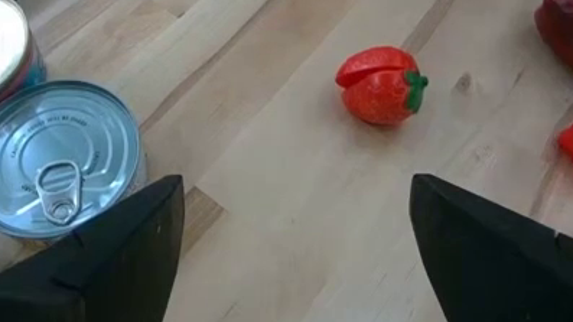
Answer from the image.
> How far to the left or right of where the gripper is pointing is the small red tomato at pixel (384, 84)?
6 centimetres to the right, approximately.
